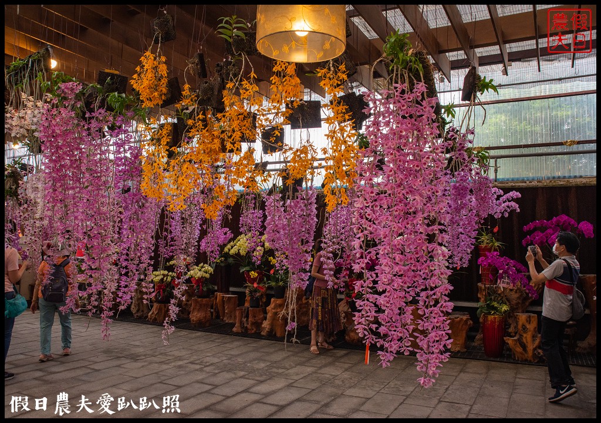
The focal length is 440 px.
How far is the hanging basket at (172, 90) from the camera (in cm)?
396.5
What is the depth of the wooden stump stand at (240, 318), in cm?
633.2
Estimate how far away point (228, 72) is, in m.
3.57
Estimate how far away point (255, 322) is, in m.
6.23
